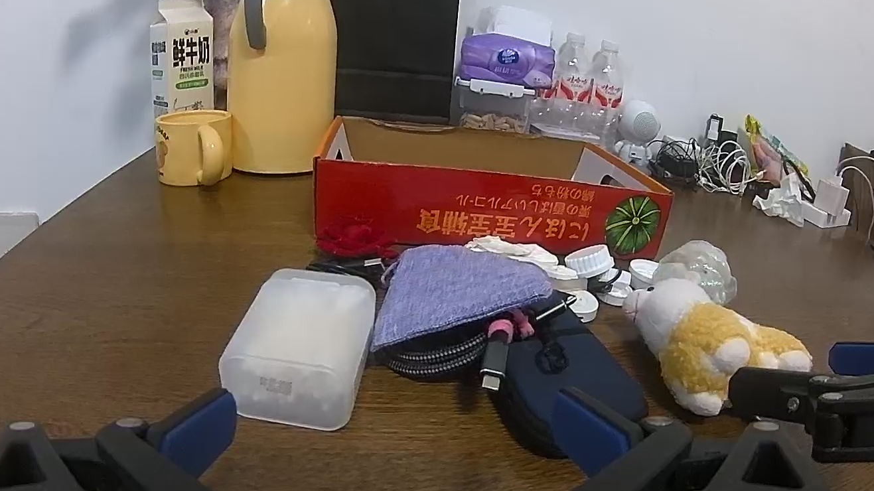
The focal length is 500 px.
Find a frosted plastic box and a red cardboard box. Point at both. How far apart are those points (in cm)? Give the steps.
Frosted plastic box: at (292, 361), depth ~ 21.8 cm
Red cardboard box: at (425, 184), depth ~ 40.2 cm
Difference across the image ~ 13.2 cm
Depth difference = 40.2 - 21.8 = 18.4 cm
Distance = sqrt(difference across the image**2 + depth difference**2) = sqrt(13.2**2 + 18.4**2) = 22.6 cm
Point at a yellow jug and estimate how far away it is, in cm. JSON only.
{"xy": [282, 44], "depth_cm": 52.7}
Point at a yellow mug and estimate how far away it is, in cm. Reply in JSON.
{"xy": [193, 142], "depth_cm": 51.9}
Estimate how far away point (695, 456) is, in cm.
8.0
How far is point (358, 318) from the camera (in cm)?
25.9
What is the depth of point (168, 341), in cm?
28.0
